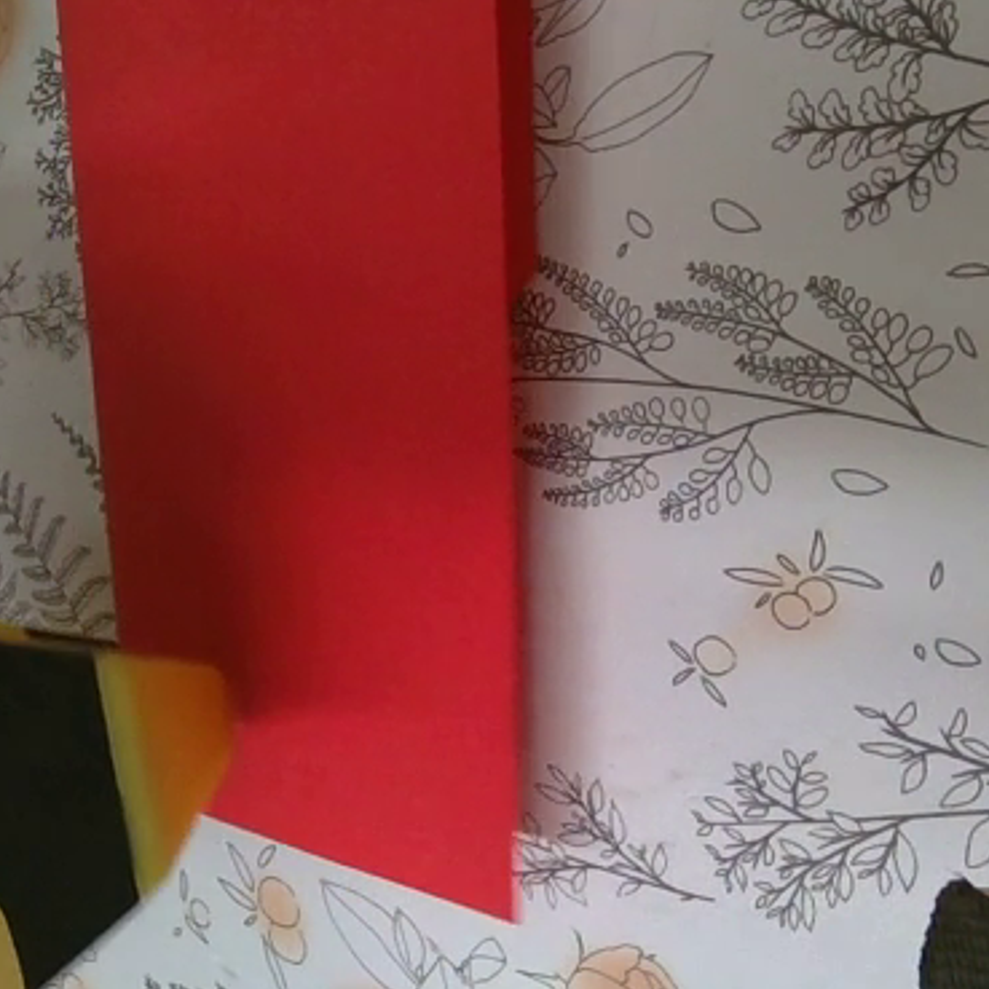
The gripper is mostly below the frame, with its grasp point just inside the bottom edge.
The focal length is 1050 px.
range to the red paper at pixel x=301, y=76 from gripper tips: 12.7 cm.
